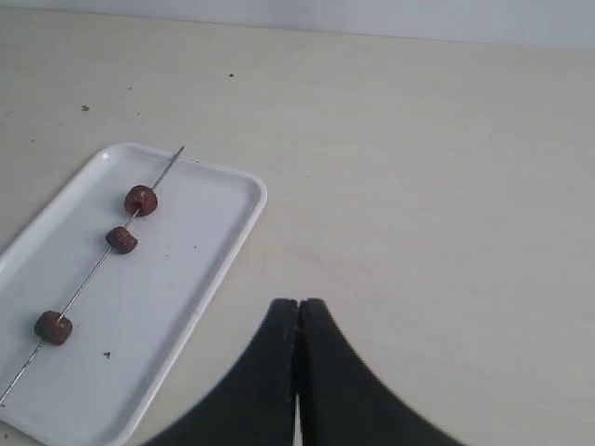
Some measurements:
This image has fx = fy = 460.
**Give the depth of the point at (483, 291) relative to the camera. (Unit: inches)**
That's 14.4in.

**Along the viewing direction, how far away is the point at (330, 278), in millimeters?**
About 382mm from the camera.

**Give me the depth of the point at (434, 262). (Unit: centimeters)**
Estimated at 38.4cm.

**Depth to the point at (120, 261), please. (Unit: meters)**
Around 0.406m.

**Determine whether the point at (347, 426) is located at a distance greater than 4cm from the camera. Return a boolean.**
true

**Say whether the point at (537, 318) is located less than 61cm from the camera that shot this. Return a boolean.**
true

